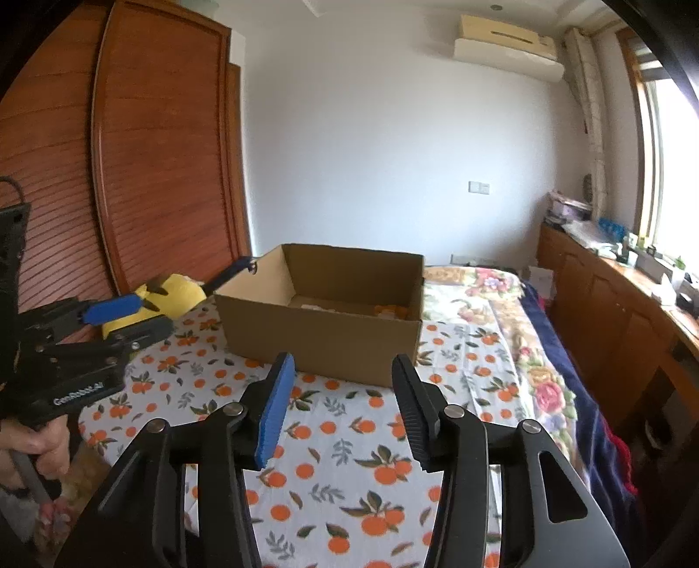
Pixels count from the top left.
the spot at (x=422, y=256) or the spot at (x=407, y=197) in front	The spot at (x=422, y=256).
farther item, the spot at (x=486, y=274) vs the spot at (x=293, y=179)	The spot at (x=293, y=179).
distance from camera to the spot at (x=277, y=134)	6.4 feet.
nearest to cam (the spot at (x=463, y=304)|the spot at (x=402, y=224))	The spot at (x=463, y=304).
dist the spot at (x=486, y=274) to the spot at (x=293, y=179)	5.4 feet.
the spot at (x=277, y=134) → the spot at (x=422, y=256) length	6.6 feet.
